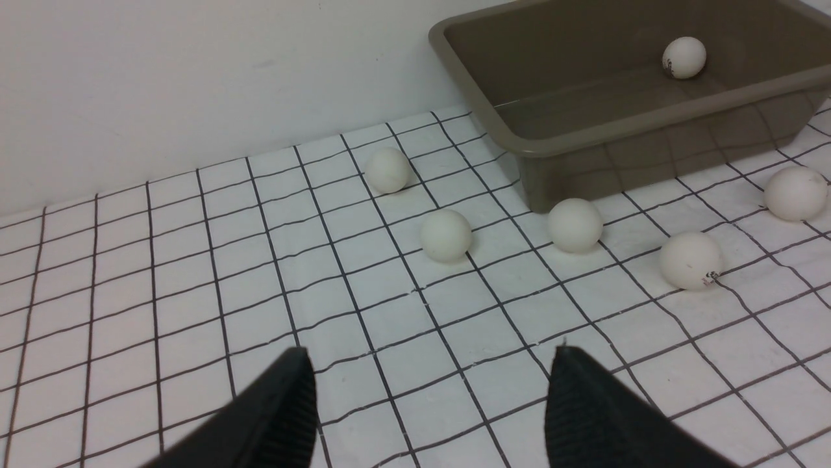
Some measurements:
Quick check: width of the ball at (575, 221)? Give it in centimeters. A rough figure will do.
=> about 4 centimeters
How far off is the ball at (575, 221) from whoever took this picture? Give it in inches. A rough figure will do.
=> about 17 inches
